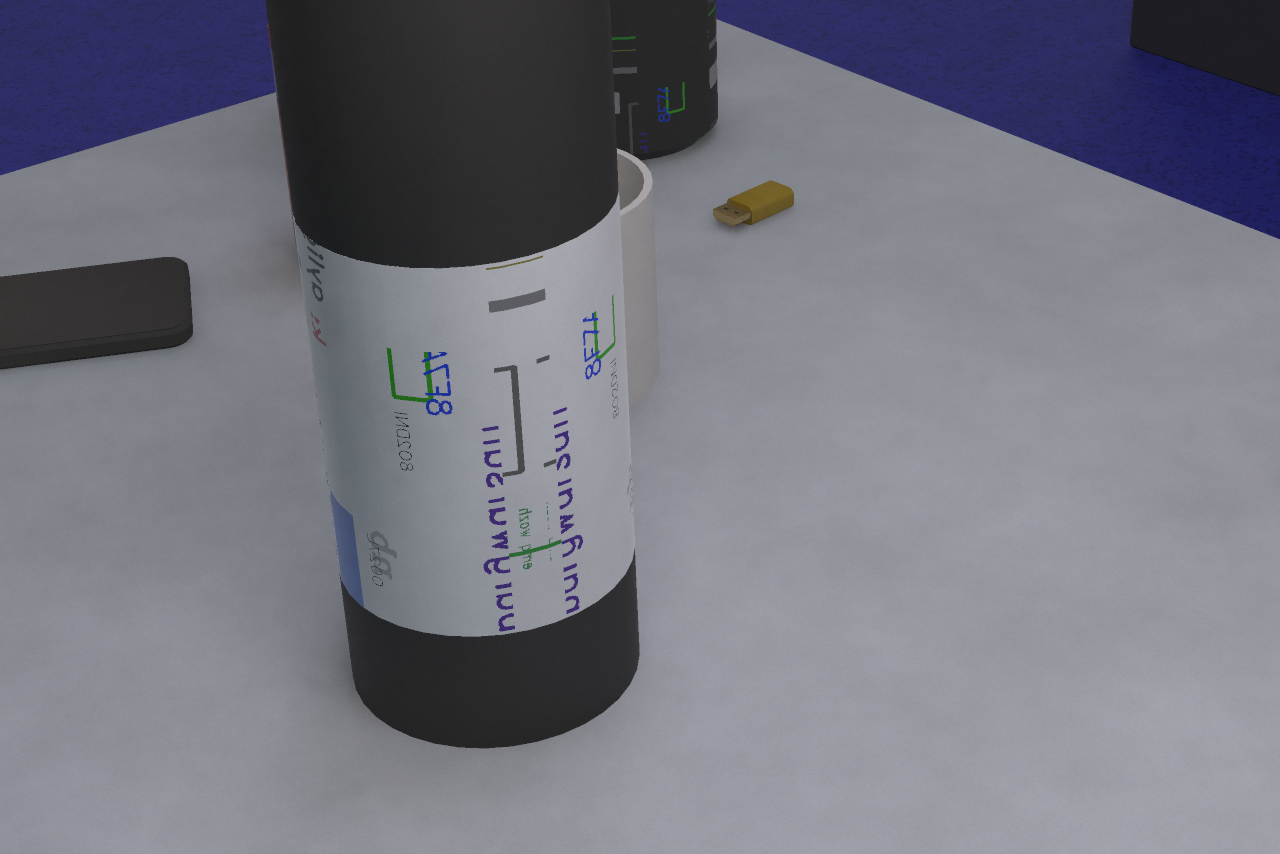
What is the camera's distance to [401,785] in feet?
2.03

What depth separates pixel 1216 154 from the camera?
258.2 cm

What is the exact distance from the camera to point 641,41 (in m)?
0.95

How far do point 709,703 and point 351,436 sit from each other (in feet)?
0.45

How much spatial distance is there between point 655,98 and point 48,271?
27.3cm

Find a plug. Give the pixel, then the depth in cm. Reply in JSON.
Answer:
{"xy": [755, 204], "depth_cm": 92.3}

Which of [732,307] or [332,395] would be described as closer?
[332,395]

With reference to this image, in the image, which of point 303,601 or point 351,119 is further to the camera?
point 303,601

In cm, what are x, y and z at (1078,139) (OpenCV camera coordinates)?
(52.9, -34.7, 263.5)

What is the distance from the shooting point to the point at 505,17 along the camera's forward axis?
1.721 feet

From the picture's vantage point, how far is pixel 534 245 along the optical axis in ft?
1.83

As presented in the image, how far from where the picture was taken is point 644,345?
796mm

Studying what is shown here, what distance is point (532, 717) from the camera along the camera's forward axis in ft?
2.06

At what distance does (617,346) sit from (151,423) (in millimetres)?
266

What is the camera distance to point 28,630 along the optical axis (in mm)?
692

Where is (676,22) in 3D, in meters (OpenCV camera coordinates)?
(0.016, -0.177, 0.957)

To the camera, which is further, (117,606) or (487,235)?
(117,606)

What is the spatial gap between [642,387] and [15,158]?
207.8cm
